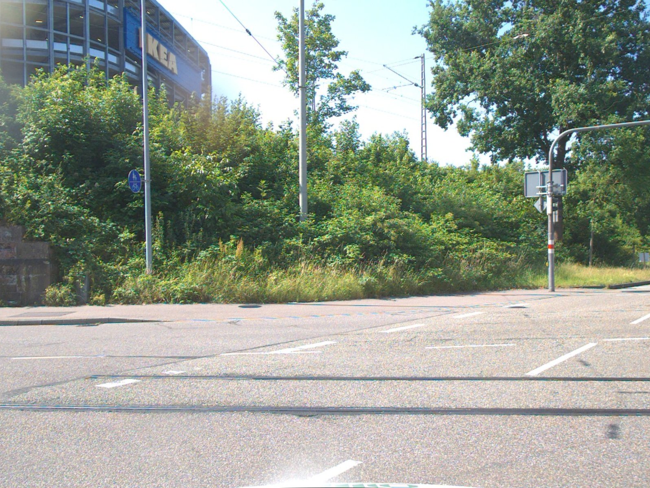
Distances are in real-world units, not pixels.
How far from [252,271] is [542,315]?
8.38 m

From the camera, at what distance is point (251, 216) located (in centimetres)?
2142

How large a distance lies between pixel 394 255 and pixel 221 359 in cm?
1253

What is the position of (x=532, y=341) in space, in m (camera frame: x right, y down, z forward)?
(3.28, 1.47, 10.37)

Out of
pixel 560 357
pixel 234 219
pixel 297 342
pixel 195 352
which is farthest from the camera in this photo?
pixel 234 219

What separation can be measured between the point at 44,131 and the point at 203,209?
18.3ft

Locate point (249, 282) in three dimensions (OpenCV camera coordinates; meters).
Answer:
(-2.14, 1.03, 18.54)

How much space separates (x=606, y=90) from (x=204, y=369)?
34.9 metres

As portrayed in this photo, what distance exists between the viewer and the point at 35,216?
1859 cm

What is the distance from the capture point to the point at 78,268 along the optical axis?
59.1 feet

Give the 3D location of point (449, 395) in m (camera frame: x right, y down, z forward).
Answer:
(1.26, 1.45, 6.59)

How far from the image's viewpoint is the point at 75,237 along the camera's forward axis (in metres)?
19.5

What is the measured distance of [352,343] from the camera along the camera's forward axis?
10.7m

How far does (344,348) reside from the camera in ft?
32.9

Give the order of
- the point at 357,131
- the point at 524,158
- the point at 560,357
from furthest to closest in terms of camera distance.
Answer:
the point at 524,158, the point at 357,131, the point at 560,357

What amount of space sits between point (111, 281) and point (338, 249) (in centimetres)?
689

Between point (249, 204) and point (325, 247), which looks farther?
point (249, 204)

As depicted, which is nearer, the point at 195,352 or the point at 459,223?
the point at 195,352

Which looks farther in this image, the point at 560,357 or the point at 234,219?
the point at 234,219

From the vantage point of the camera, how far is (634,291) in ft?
71.7

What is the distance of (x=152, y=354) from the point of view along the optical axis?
9788 mm

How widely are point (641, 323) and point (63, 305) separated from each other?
45.9 feet

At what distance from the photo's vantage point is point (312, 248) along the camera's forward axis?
20.7 meters
